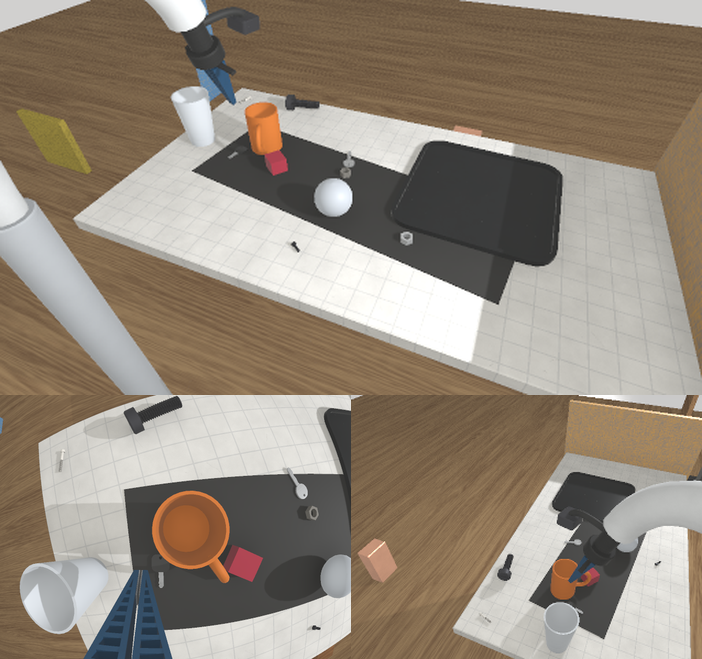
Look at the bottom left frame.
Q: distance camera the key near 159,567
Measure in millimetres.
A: 241 mm
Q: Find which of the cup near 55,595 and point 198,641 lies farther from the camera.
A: point 198,641
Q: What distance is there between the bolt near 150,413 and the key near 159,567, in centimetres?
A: 21 cm
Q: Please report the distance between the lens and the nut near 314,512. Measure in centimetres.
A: 24 cm
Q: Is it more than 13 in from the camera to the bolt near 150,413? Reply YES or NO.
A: NO
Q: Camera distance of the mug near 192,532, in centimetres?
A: 24 cm
